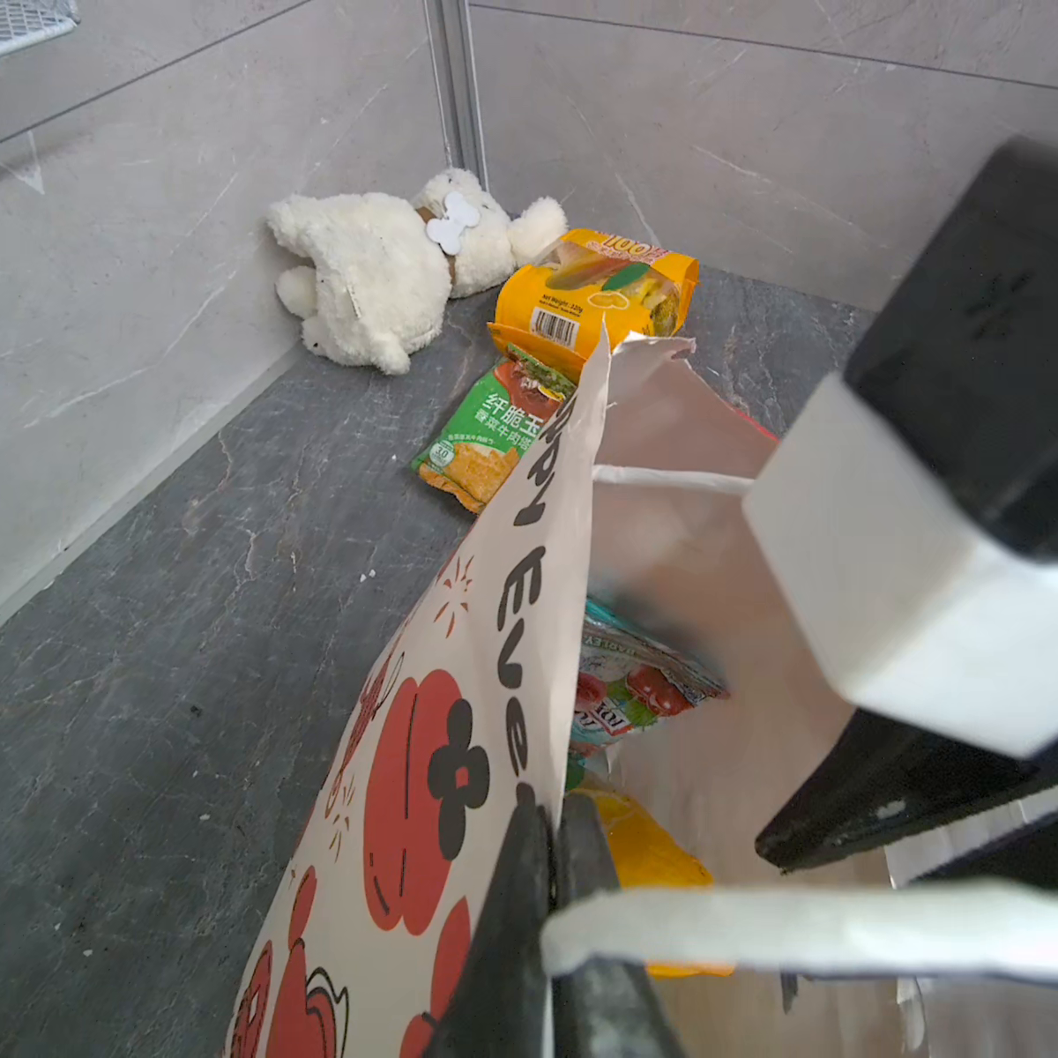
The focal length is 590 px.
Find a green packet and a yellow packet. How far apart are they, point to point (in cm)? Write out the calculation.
Green packet: pixel (517, 394), depth ~ 49.4 cm
Yellow packet: pixel (606, 280), depth ~ 52.8 cm
Gap across the image ~ 12.6 cm
Depth gap = 52.8 - 49.4 = 3.4 cm
Total distance = sqrt(gap across the image**2 + depth gap**2) = sqrt(12.6**2 + 3.4**2) = 13.1 cm
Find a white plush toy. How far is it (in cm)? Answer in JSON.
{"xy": [400, 255], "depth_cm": 52.4}
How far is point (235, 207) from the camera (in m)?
0.51
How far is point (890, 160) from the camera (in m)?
0.56
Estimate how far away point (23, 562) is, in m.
0.45
